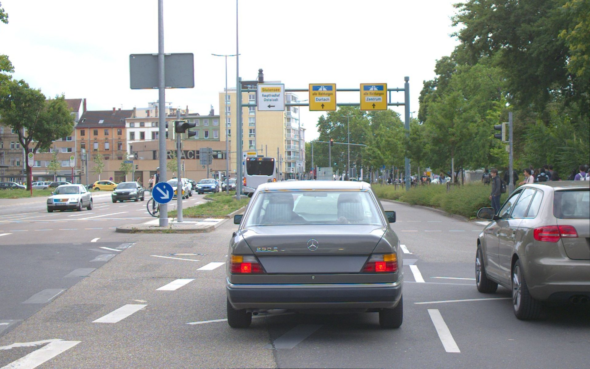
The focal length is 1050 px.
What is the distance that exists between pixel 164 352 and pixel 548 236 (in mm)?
3742

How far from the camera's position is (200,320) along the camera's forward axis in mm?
10904

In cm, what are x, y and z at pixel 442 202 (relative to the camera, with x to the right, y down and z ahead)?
(683, 100, 4822)

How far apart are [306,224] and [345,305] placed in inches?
91.4

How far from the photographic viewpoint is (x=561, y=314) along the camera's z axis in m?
10.3

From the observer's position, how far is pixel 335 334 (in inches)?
389

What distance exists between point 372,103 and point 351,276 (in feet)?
192

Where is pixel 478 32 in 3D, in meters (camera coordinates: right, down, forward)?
(9.95, -7.91, 56.40)

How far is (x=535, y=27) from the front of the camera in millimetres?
51984

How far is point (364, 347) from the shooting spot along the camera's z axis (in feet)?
30.4

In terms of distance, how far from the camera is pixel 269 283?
8.89 metres

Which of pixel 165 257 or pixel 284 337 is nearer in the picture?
pixel 284 337

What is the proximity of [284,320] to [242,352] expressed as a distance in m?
0.45

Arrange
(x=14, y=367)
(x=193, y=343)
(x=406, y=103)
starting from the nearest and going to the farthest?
(x=14, y=367) < (x=193, y=343) < (x=406, y=103)

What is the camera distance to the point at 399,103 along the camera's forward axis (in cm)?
6682

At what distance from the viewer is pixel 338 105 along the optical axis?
6678 cm

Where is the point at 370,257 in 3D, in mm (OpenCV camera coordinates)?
(646, 642, 8847)

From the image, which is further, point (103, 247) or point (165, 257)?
point (103, 247)

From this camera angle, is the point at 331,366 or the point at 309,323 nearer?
the point at 331,366

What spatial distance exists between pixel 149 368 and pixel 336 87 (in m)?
59.1

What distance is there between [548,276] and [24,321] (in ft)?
17.2

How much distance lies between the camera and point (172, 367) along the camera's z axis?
8.28 metres

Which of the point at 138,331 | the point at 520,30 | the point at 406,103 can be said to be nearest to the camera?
the point at 138,331
